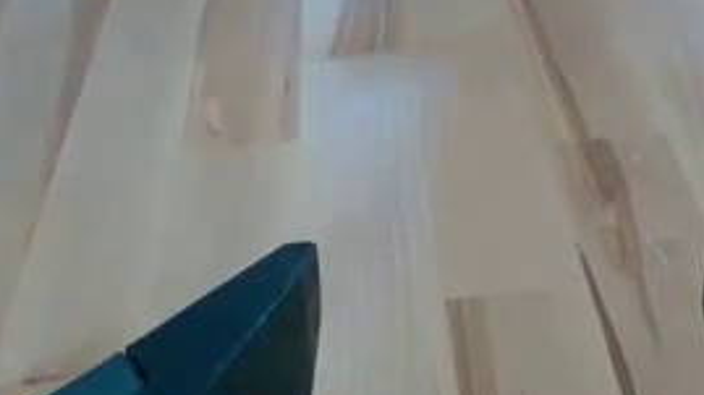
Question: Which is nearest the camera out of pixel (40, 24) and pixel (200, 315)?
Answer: Pixel (200, 315)

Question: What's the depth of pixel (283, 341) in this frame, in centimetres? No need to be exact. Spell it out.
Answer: Nine centimetres

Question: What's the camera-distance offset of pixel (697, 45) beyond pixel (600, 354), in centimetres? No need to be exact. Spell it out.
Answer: Nine centimetres

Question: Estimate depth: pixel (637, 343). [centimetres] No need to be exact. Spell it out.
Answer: Twenty-four centimetres

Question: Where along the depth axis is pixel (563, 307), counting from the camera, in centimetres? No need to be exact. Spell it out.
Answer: Twenty-five centimetres

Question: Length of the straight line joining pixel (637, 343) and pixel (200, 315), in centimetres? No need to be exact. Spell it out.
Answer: Eighteen centimetres

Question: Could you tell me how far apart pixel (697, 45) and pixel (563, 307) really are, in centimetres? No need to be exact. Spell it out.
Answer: Fifteen centimetres

